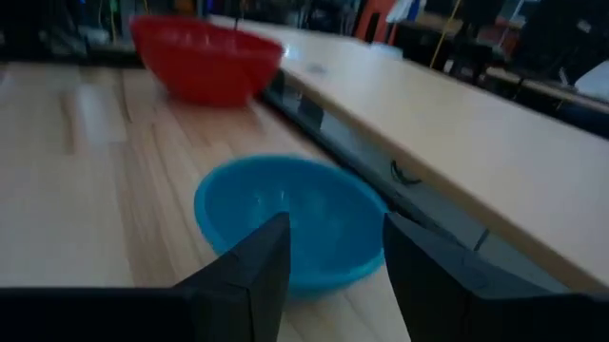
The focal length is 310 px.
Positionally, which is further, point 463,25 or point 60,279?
point 463,25

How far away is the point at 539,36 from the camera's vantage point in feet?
6.67

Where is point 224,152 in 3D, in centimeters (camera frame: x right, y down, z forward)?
(-11.2, -2.8, 41.8)

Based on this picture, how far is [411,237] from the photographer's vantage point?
0.08 m

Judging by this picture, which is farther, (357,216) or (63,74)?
(63,74)

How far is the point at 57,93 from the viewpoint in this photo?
18.12 inches

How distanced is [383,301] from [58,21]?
2.389 ft

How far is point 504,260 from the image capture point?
34.5cm

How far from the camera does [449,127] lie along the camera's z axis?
0.61 m

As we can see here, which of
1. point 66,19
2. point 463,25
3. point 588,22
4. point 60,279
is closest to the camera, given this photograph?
point 60,279

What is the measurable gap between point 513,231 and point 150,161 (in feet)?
1.41

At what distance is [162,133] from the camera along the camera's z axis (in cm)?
42.7

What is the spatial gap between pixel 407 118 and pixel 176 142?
1.376 feet

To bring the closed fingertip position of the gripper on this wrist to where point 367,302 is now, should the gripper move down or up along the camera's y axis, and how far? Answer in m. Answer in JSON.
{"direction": "down", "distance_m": 0.092}

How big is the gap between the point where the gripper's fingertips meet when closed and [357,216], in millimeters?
171

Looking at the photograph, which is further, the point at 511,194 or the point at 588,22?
the point at 588,22

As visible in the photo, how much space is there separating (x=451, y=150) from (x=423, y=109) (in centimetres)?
20.6

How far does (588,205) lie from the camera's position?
0.43 meters

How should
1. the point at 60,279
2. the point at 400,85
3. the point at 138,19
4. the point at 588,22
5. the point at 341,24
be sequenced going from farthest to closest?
the point at 341,24
the point at 588,22
the point at 400,85
the point at 138,19
the point at 60,279

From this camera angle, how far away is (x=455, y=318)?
63mm

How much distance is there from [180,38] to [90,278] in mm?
483

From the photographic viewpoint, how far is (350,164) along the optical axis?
437 mm

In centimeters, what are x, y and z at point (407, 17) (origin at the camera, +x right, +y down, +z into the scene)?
(113.3, -174.0, 342.0)

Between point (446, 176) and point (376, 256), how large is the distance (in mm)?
251

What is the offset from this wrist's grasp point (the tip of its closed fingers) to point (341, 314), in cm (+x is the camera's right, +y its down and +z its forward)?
(1.7, 9.6, 13.6)

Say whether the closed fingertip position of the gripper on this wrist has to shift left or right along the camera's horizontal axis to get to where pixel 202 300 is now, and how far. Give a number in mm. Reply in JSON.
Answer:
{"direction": "left", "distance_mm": 24}

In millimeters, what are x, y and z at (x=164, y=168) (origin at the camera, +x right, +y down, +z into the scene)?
(-166, -5, 358)
